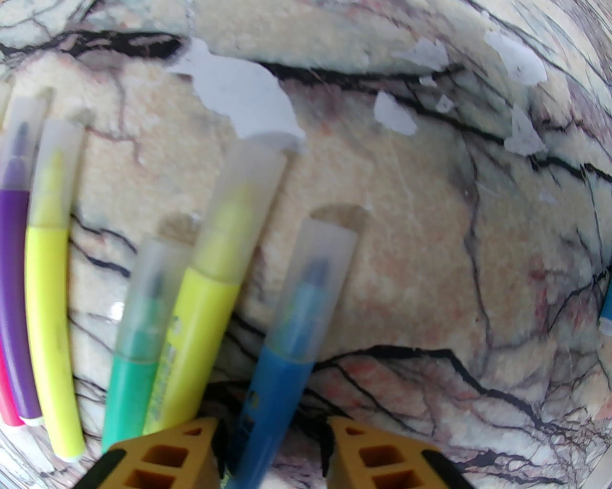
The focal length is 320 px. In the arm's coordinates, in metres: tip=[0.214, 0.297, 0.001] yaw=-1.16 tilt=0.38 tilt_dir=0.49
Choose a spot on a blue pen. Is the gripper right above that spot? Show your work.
Blue pen: pixel (272, 406)
Spot straight below the gripper: (283, 406)
Offset right in the image ≈ -0.003 m
Offset up in the image ≈ 0.008 m
Image right, in the arm's axes = (cos(yaw), sin(yaw)) = (cos(-1.16), sin(-1.16)) = (0.399, -0.917)
Image up, in the arm's axes = (-sin(yaw), cos(yaw)) = (0.917, 0.399)
Move = offset right * image right + offset up * image up = -0.003 * (0.399, -0.917) + 0.008 * (0.917, 0.399) = (0.006, 0.006) m
Goal = tip + move = (0.214, 0.297) + (0.006, 0.006) = (0.220, 0.303) m
Length of the move = sqrt(0.006^2 + 0.006^2) = 0.008 m
Lined up (within 0.02 m)? 0.008 < 0.02, so yes
